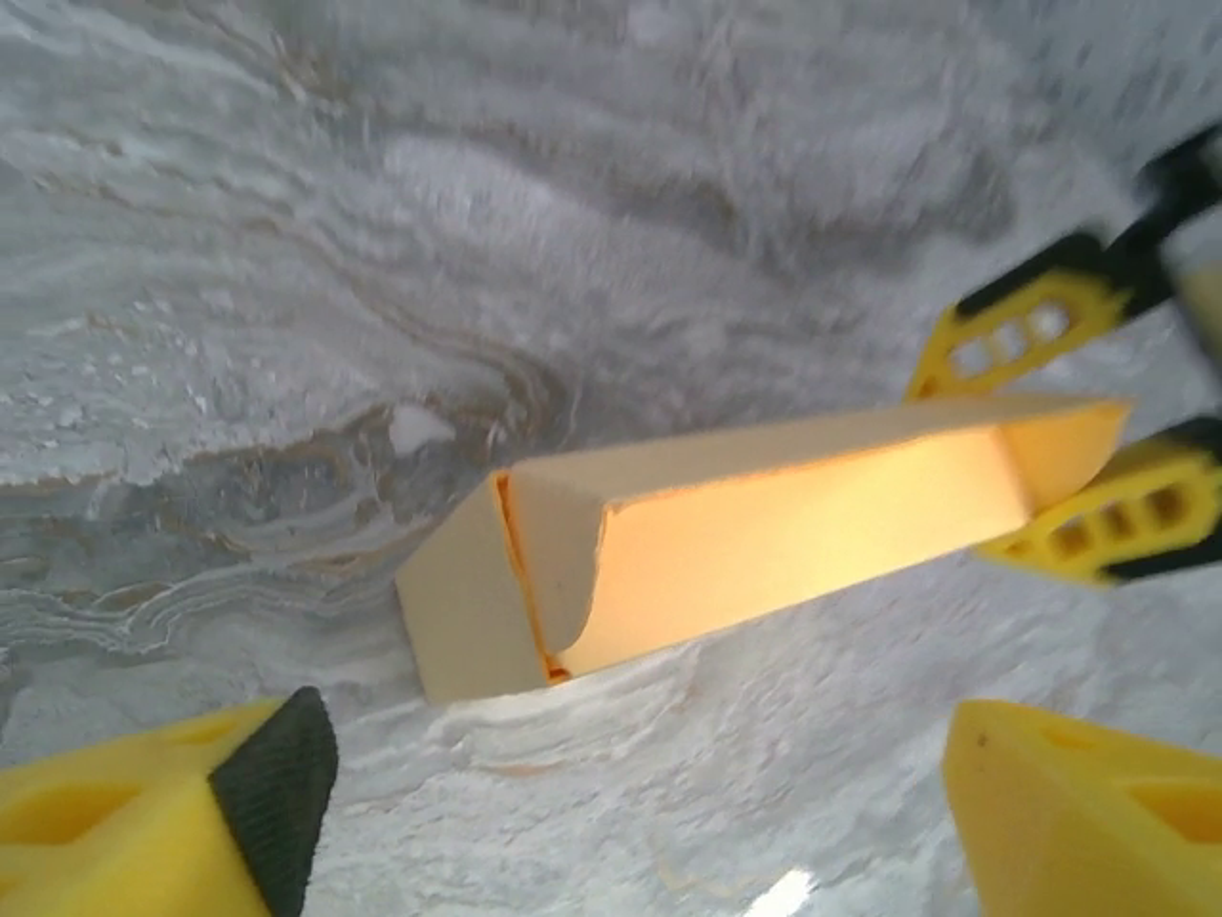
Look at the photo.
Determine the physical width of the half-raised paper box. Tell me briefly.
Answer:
4.1 cm wide.
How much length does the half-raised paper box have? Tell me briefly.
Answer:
Around 19.6 cm, longest side.
